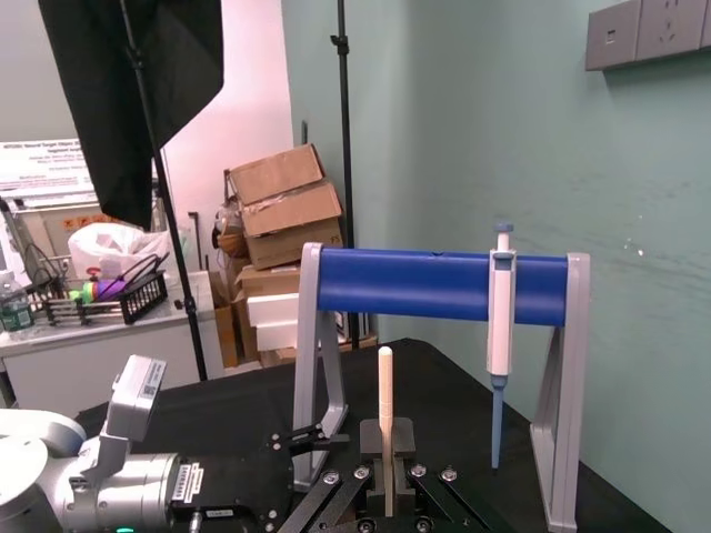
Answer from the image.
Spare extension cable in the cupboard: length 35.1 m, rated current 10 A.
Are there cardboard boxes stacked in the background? Yes, there's a stack of cardboard boxes near the back wall.
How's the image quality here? Slightly soft and grainy, but usable.
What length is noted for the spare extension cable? 35.1 m
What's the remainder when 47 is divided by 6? The remainder is 5, since 6 times 7 is 42.
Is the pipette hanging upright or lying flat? It's hanging upright on the blue bar with its tip pointing down.
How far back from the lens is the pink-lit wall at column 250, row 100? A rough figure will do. 2.52 meters
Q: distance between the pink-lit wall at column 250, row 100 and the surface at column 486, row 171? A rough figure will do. 1.91 meters
